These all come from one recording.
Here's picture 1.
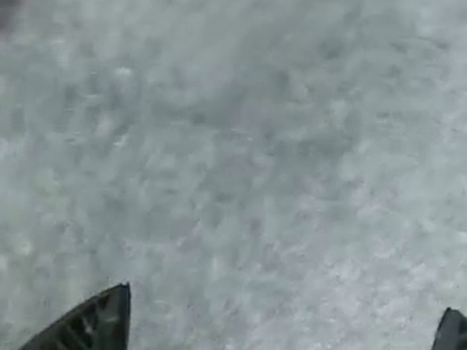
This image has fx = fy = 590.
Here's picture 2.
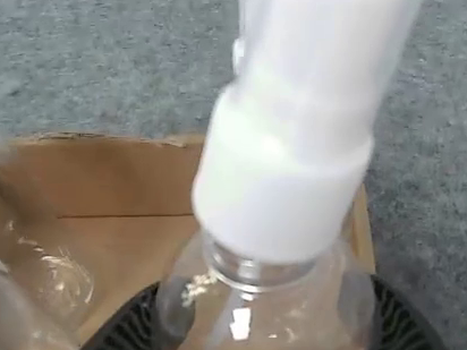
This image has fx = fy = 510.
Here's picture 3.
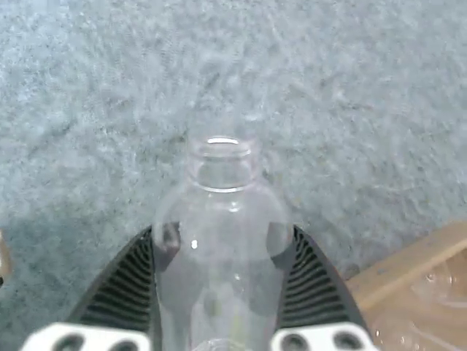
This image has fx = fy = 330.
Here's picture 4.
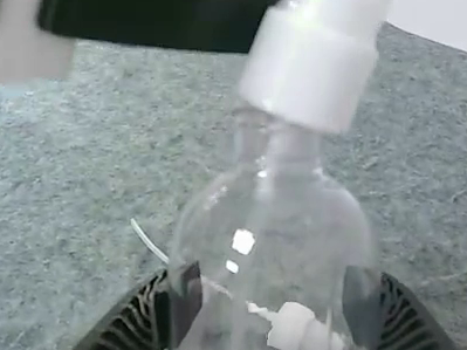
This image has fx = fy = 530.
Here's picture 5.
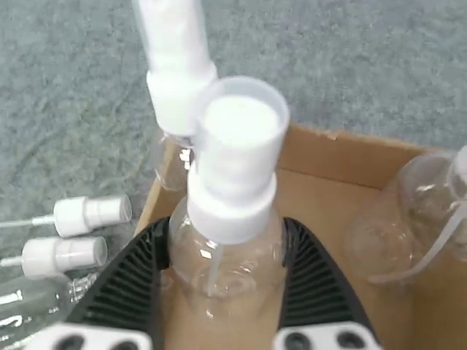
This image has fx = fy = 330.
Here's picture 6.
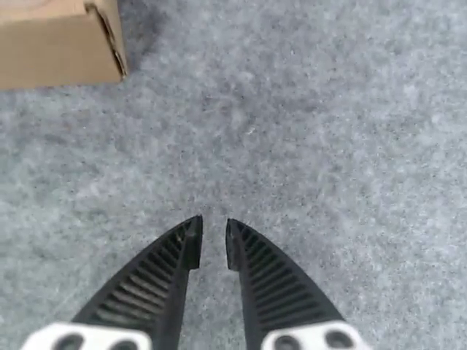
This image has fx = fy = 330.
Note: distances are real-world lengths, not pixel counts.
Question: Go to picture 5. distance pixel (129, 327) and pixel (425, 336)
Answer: About 0.192 metres.

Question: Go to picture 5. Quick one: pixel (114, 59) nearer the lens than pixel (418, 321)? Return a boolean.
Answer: False

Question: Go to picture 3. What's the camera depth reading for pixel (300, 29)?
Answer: About 0.289 metres.

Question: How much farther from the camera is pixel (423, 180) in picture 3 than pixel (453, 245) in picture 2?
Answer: 0.067 metres.

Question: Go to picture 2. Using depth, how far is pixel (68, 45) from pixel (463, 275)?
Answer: About 0.276 metres.

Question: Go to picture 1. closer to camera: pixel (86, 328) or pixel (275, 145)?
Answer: Pixel (86, 328).

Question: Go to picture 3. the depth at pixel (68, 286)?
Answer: About 0.205 metres.

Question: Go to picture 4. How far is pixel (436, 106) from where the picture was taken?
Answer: About 0.425 metres.

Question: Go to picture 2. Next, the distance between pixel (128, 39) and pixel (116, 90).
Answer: About 0.048 metres.

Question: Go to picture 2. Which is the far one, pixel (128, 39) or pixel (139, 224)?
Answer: Pixel (128, 39).

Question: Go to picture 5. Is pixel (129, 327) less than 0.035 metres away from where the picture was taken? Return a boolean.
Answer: False

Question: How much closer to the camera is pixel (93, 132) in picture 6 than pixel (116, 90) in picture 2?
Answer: 0.179 metres.

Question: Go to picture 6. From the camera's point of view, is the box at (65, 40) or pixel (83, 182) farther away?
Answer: Pixel (83, 182).

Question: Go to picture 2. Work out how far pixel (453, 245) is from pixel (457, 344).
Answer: About 0.043 metres.

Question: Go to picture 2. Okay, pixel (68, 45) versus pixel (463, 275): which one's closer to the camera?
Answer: Pixel (463, 275).

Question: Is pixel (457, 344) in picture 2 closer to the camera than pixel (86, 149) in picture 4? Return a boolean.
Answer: True

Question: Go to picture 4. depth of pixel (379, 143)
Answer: About 0.402 metres.

